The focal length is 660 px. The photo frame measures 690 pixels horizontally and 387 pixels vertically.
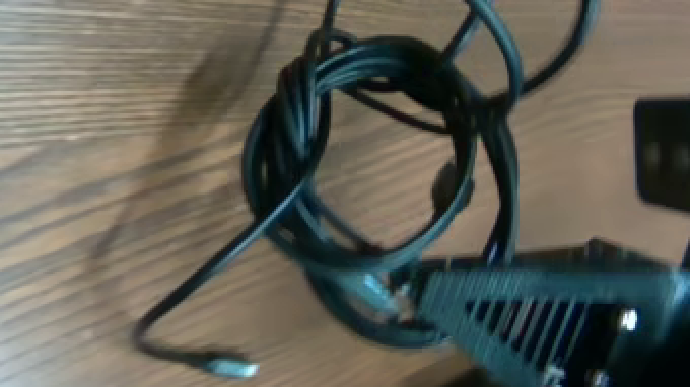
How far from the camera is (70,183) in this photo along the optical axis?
24.5 cm

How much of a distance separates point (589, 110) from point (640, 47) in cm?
11.4

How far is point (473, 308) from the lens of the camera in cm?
23.3

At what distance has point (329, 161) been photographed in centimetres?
36.1

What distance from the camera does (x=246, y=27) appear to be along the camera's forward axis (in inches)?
11.84

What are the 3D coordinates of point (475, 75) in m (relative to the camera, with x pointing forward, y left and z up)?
(0.461, -0.085, 0.079)

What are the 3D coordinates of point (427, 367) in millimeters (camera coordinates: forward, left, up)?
(478, -55, -121)

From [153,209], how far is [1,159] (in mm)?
72

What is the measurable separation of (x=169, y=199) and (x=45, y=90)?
75 mm

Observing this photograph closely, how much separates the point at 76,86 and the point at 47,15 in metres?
0.029

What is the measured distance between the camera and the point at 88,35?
0.241 metres

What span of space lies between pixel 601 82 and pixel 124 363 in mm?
492

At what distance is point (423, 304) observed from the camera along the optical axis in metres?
0.233

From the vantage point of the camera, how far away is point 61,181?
0.797 ft

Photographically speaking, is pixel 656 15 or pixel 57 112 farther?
pixel 656 15

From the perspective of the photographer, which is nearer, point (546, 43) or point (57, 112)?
point (57, 112)

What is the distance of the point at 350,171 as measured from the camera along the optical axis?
0.376m

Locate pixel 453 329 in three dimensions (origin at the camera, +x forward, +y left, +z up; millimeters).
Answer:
(234, -35, -46)

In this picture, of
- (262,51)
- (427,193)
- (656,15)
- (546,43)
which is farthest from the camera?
(656,15)

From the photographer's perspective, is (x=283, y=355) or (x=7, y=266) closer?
(x=7, y=266)

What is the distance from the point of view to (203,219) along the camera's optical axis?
0.301m

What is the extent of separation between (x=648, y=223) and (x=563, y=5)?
33.5cm

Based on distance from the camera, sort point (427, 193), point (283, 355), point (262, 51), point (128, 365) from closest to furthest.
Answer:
point (128, 365)
point (262, 51)
point (283, 355)
point (427, 193)
